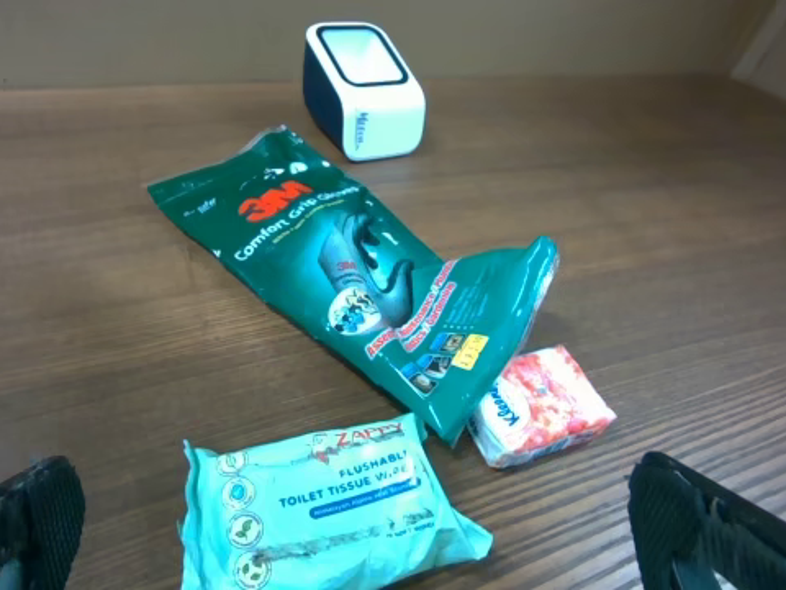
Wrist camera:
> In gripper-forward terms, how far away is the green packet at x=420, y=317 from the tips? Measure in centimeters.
roughly 21.6 cm
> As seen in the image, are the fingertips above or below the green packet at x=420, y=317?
below
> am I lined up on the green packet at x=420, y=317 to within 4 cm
no
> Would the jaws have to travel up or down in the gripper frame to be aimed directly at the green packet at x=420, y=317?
down
